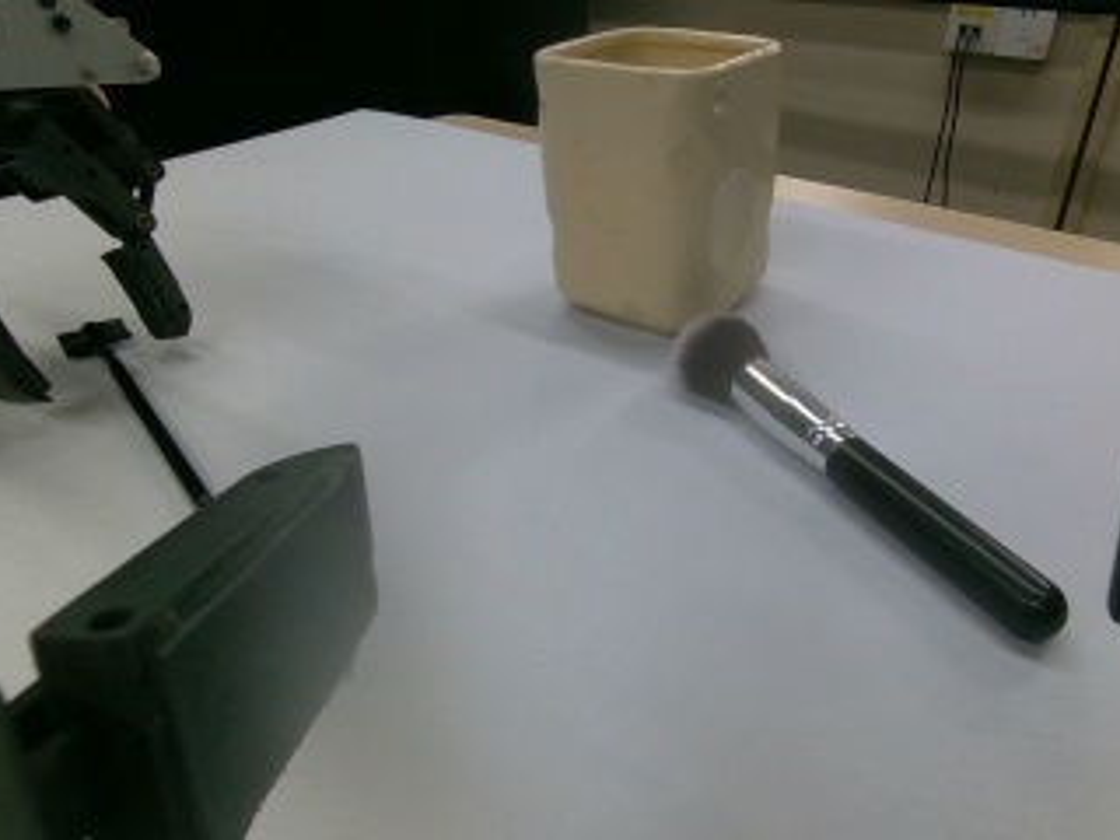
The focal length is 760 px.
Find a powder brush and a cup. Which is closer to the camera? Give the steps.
Powder brush: pixel (866, 481), depth: about 23.1 cm
Cup: pixel (656, 176), depth: about 28.5 cm
Compare the depths: 23.1 < 28.5
Closer to the camera: powder brush
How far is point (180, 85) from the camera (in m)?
0.849
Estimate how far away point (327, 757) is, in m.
0.173
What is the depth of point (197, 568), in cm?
6.0
